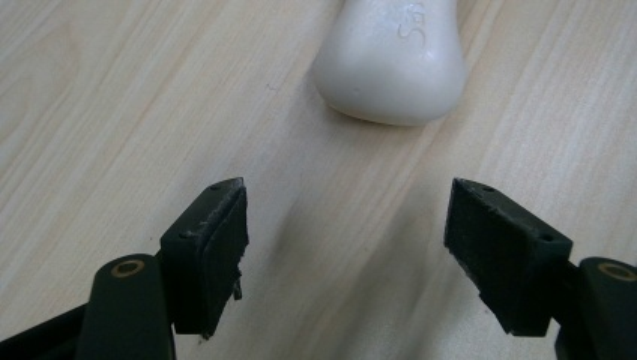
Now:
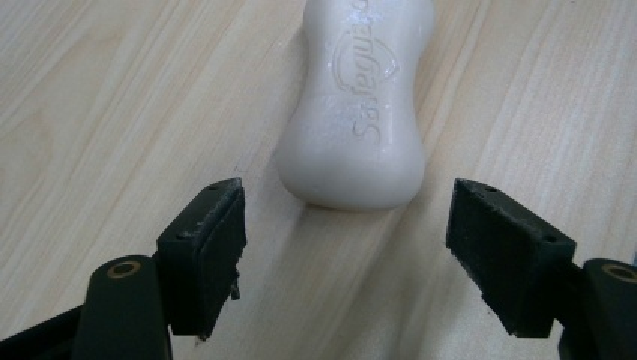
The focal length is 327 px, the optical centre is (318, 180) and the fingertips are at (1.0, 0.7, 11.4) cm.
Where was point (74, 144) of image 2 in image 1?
[103, 56]
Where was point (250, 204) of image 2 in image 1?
[280, 121]
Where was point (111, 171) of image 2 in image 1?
[140, 84]
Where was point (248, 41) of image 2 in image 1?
out of view
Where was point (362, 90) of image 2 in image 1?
out of view
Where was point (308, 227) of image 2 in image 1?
[339, 142]
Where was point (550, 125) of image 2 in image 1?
[584, 67]
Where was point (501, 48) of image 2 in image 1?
out of view
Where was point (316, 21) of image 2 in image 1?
out of view
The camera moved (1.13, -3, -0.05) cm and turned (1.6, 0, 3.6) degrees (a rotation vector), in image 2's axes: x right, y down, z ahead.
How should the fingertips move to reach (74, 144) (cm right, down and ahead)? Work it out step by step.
Same point in image 1: (103, 56)
Lens distortion: small
Corrected for the turn = (103, 56) rotated by (-1.6, 0, -3.6) degrees = (98, 80)
Shift in y = 80 - 144 = -64 px
Pixels from centre = 80 - 180 = -100 px
Depth = (focal length × move down - pixels from centre × move ahead) / shift = (327 × (-3) - (-100) × (-0.05)) / (-64) = (-981 - 5) / (-64) = -986 / (-64) = 15.4 cm
Right of the camera = (x - centre x) × depth / focal length = (74 - 318) × 15.4 / 327 = -11.5 cm
Down from the camera = (y - centre y) × depth / focal length = (144 - 180) × 15.4 / 327 = -1.7 cm
From the fingertips = (right, down, depth) - fingertips = (-11.5, -1.7, 15.4) - (1.0, 0.7, 11.4) = (-12.5, -2.4, 4.0) cm
Between the fingers? no
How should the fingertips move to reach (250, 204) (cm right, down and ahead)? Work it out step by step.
Same point in image 1: (280, 121)
Lens distortion: small
Corrected for the turn = (280, 121) rotated by (-1.6, 0, -3.6) degrees = (277, 133)
Shift in y = 133 - 204 = -71 px
Pixels from centre = 133 - 180 = -47 px
Depth = (focal length × move down - pixels from centre × move ahead) / shift = (327 × (-3) - (-47) × (-0.05)) / (-71) = (-981 - 2.35) / (-71) = -983.35 / (-71) = 13.8 cm
Right of the camera = (x - centre x) × depth / focal length = (250 - 318) × 13.8 / 327 = -2.9 cm
Down from the camera = (y - centre y) × depth / focal length = (204 - 180) × 13.8 / 327 = 1.0 cm
From the fingertips = (right, down, depth) - fingertips = (-2.9, 1.0, 13.8) - (1.0, 0.7, 11.4) = (-3.9, 0.3, 2.4) cm
Between the fingers? no
